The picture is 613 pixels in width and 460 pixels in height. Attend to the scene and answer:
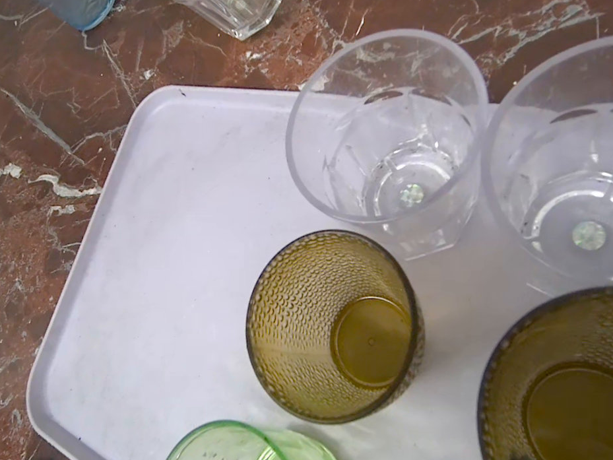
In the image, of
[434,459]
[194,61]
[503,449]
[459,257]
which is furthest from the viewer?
[194,61]

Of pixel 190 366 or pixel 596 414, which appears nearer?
pixel 596 414

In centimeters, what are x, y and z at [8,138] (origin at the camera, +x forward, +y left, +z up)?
(46.9, 33.0, 9.5)

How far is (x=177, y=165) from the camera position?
13.82 inches

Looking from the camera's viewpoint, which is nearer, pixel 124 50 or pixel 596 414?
pixel 596 414

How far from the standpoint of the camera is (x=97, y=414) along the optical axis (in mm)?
311

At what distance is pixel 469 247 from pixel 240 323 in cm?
14.5

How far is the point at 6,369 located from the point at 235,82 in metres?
0.30

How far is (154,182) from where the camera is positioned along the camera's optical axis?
35.6 centimetres

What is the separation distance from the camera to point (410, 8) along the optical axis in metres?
0.31

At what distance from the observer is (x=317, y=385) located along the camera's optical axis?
0.725ft

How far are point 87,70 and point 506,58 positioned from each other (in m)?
0.39

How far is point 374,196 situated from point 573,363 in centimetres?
12.5

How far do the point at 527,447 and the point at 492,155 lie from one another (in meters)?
0.12

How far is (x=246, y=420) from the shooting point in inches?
10.51

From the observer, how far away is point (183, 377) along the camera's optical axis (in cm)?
29.3

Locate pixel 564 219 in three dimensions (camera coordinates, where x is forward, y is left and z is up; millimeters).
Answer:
(230, -126, 5)

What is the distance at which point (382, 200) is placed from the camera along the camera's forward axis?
268 mm

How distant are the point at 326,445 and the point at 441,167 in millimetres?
158

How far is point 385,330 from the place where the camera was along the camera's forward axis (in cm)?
24.8

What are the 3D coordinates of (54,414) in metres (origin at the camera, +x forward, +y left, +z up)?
(0.326, 0.192, -0.131)

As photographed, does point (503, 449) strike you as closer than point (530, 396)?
Yes

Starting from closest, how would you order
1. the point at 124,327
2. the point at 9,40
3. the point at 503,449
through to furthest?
the point at 503,449, the point at 124,327, the point at 9,40
